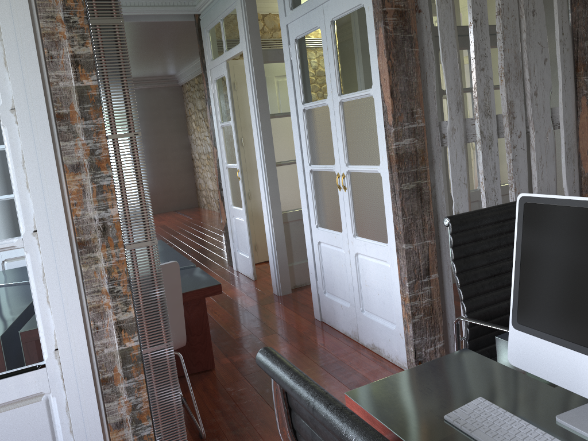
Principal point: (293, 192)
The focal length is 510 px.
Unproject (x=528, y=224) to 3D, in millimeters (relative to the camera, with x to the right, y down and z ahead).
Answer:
(552, 76, 1197)

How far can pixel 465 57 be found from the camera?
19.5 feet

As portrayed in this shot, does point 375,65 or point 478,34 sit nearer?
point 478,34

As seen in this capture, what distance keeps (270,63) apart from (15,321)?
3.27 m

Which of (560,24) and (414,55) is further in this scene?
(560,24)

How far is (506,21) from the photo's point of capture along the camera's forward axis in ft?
8.28

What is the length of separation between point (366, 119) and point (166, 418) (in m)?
1.84

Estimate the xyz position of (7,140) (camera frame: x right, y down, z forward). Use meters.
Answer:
(-0.96, -0.17, 1.70)

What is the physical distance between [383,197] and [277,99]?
1.99 meters

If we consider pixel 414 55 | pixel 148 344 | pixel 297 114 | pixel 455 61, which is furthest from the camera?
pixel 297 114

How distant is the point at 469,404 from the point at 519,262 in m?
0.36

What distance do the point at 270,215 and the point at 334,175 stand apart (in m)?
1.26

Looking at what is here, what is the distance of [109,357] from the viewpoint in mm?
1849

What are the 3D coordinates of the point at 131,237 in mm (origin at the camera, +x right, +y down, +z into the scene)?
(-585, 164, 1835)

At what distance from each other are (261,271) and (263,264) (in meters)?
0.29

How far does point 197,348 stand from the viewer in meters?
3.19

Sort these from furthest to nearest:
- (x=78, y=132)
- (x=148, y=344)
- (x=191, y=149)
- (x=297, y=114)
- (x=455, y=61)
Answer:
(x=191, y=149), (x=297, y=114), (x=455, y=61), (x=148, y=344), (x=78, y=132)

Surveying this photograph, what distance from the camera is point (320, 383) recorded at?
2.89 metres

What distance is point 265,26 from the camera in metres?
5.70

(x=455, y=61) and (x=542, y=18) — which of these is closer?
(x=455, y=61)

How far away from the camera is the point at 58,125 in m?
1.74

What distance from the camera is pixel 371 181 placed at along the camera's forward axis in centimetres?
296

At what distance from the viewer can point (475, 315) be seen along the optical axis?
196cm
